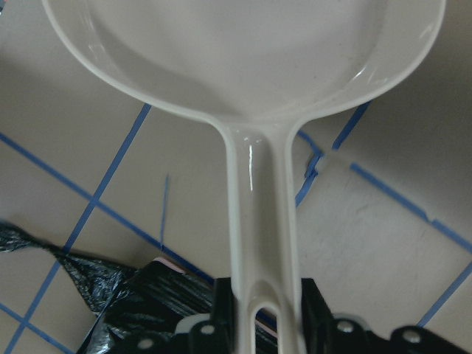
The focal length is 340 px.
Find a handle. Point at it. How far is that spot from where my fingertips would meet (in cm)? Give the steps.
Where the fingertips would meet: pixel (264, 300), depth ~ 16.0 cm
Handle: pixel (266, 280), depth ~ 15.1 cm
Forward = object depth - fingertip depth = 15.1 - 16.0 = -0.9 cm
Right of the fingertips ~ 0.0 cm
Down from the fingertips ~ -1.2 cm
Distance = sqrt(forward**2 + right**2 + down**2) = sqrt((-0.9)**2 + 0.0**2 + (-1.2)**2) = 1.5 cm
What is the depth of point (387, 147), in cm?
43.7
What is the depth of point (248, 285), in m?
0.148
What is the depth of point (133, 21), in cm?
21.4
